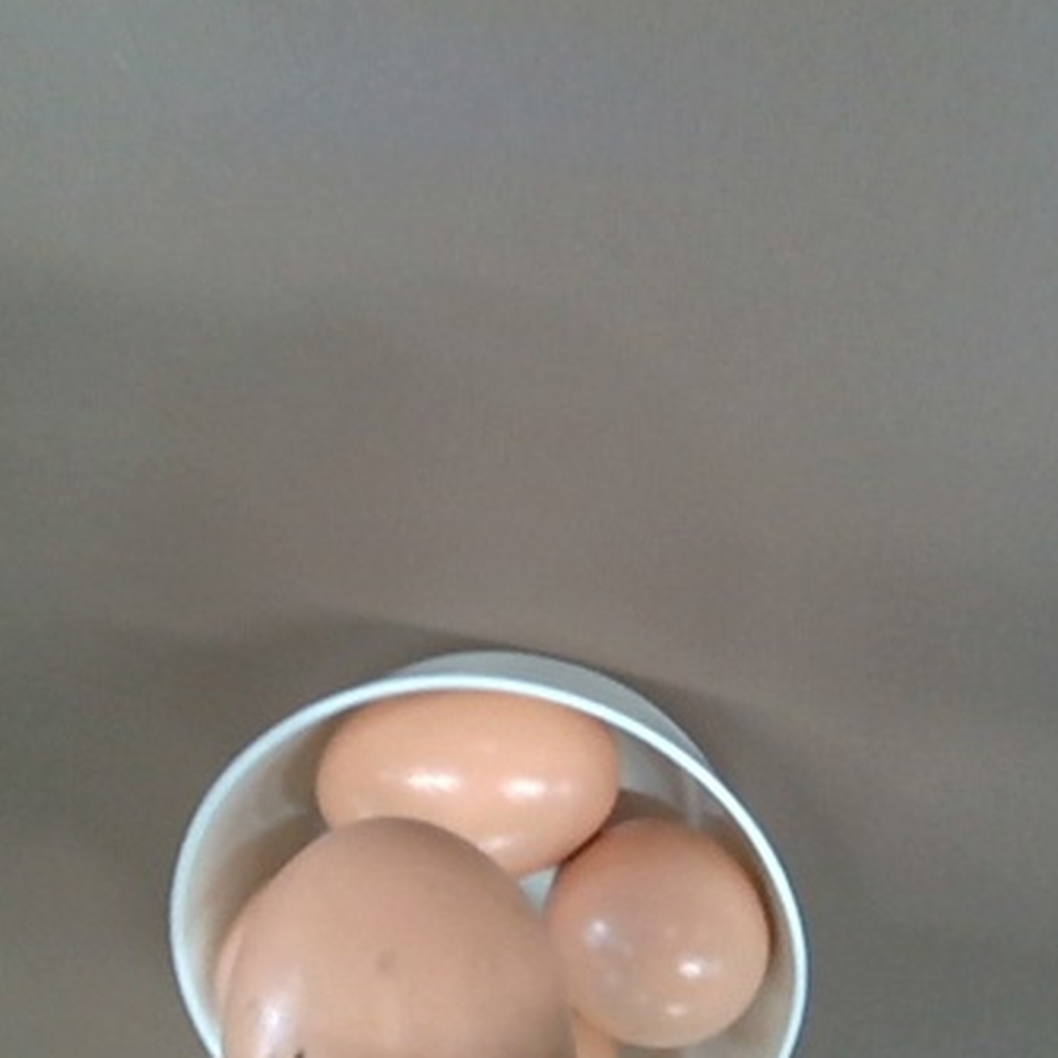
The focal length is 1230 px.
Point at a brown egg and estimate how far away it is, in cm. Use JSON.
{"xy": [657, 920], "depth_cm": 21.8}
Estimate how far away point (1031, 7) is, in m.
0.198
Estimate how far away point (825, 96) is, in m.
0.207
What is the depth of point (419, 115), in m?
0.217
